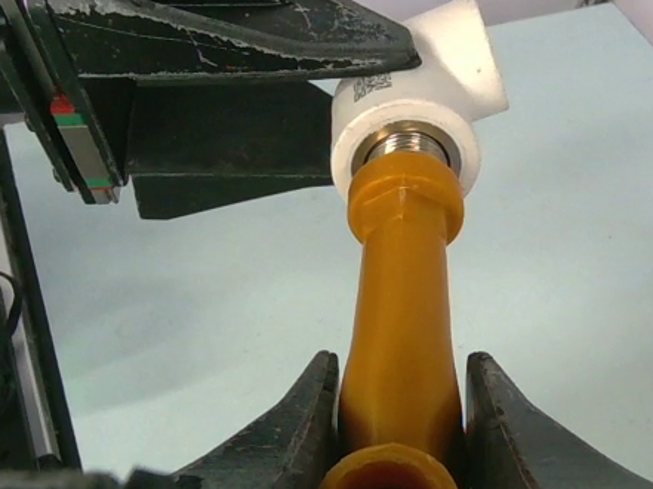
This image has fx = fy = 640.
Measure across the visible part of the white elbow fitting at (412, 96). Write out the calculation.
Actual size ≈ 4.7 cm
Endpoints: (333, 101), (504, 92)
Apparent size = sqrt((504 - 333)^2 + (101 - 92)^2) = 171 px
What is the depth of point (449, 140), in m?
0.162
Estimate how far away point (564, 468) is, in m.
0.081
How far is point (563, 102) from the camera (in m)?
0.699
